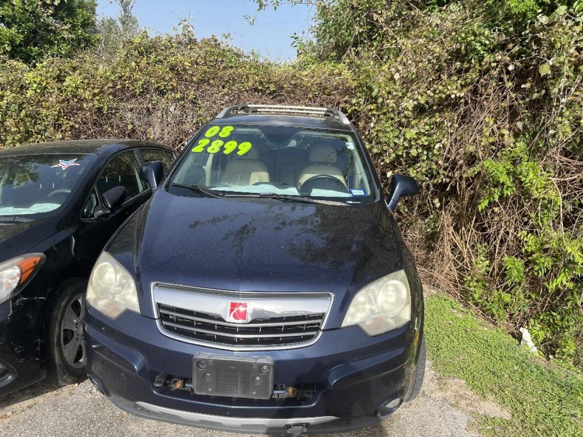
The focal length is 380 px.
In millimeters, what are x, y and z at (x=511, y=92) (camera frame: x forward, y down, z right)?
(4062, -1327, 2323)

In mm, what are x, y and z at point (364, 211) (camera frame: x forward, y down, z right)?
(2578, -45, 490)

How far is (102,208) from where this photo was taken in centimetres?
312

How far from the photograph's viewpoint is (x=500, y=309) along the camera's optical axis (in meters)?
3.88

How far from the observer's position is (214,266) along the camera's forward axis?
6.25 ft

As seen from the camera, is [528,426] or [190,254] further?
[528,426]

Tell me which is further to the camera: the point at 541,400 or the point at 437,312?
the point at 437,312

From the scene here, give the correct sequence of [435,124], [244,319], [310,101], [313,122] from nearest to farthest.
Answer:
[244,319]
[313,122]
[435,124]
[310,101]

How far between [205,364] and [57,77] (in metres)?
6.46

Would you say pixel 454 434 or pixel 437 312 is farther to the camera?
pixel 437 312

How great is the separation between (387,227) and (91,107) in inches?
227

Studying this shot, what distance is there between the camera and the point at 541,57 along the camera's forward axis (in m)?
3.75

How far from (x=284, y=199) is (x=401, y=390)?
139 cm

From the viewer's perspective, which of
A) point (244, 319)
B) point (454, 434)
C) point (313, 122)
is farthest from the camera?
point (313, 122)

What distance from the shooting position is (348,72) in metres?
6.12

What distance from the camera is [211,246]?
6.79 ft

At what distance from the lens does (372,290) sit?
6.31 feet

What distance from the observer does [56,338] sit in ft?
7.93

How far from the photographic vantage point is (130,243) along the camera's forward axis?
2182 millimetres

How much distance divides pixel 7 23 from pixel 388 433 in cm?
1410

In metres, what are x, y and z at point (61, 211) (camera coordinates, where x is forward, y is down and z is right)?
(2.76, -0.05, -1.65)

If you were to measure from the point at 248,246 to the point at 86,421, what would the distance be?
1487mm

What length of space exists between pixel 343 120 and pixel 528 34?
2.10m
